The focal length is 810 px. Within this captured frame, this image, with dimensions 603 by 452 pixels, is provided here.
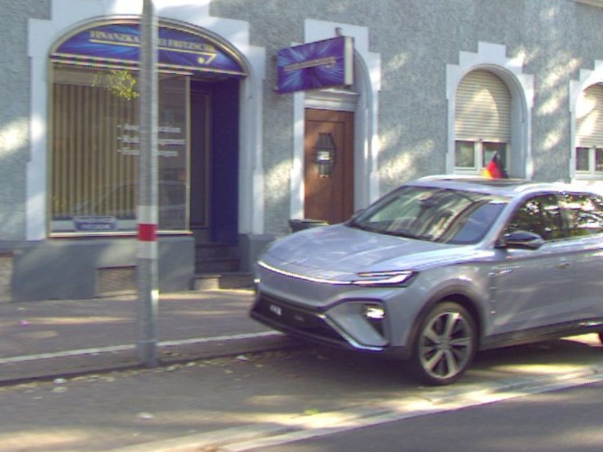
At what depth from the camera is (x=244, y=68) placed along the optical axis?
11317 millimetres

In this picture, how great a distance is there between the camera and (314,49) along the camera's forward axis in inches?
424

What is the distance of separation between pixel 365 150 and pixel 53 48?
5.44 m

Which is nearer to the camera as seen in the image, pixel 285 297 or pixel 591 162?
pixel 285 297

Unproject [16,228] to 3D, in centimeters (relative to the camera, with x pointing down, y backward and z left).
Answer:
(5, -908, 333)

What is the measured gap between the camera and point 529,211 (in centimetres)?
828

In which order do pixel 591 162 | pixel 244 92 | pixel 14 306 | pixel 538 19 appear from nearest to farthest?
pixel 14 306 → pixel 244 92 → pixel 538 19 → pixel 591 162

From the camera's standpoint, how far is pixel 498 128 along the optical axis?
15.5 m

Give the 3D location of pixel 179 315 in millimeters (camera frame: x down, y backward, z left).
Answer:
(914, -8522, 1297)

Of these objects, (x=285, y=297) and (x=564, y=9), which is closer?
(x=285, y=297)

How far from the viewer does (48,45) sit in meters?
9.28

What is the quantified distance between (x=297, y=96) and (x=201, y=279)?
3063 millimetres

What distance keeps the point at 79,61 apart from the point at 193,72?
210 cm

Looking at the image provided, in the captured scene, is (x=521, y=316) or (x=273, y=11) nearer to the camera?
(x=521, y=316)

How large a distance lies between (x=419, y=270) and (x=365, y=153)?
20.7 feet

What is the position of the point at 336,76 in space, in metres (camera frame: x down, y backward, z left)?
(-1.85, -10.54, -0.40)

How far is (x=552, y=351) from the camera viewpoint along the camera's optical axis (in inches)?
325

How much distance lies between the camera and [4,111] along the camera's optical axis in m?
8.89

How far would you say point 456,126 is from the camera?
14681 millimetres

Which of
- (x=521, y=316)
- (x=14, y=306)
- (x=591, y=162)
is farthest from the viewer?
(x=591, y=162)

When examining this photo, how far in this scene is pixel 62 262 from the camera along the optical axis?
943 centimetres

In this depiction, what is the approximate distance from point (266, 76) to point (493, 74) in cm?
548

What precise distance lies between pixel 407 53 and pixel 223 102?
3.50 meters
